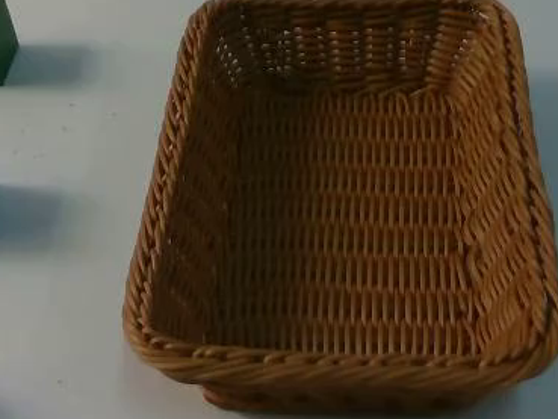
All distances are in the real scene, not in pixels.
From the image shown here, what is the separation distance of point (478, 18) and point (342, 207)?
143mm

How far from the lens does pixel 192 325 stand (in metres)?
0.463

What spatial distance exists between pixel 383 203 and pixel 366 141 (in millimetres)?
57

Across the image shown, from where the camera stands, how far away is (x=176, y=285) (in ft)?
1.482

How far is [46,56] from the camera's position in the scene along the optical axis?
670 millimetres

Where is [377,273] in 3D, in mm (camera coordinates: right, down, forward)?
(54, 35, 506)

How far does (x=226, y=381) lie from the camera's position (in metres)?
0.396

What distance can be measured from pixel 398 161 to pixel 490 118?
65mm

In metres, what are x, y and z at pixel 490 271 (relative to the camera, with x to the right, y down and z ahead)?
(0.109, 0.032, 0.477)

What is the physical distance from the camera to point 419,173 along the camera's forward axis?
0.562m

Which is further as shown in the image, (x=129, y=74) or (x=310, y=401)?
(x=129, y=74)

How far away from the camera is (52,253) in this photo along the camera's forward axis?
53.0cm

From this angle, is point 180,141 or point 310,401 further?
point 180,141

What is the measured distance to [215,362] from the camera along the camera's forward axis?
0.391 metres

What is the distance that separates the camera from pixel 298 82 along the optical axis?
62.1 centimetres

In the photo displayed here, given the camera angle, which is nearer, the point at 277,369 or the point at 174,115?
the point at 277,369

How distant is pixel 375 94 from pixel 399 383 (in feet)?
0.890

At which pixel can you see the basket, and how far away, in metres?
(342,212), 0.540 metres
